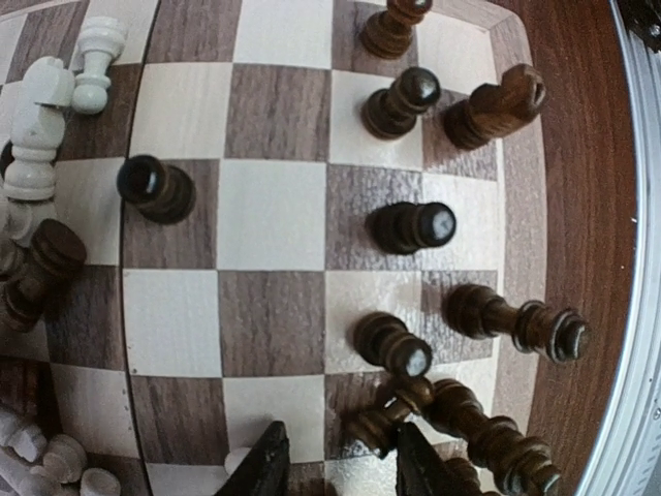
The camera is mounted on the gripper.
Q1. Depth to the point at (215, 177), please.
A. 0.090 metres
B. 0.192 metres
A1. A

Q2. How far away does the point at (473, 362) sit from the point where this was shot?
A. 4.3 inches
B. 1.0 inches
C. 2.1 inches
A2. A

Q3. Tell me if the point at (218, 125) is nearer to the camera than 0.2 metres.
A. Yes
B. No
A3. A

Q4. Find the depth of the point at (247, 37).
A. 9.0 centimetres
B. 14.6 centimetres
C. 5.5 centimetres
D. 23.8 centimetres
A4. A

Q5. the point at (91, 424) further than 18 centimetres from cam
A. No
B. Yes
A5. A

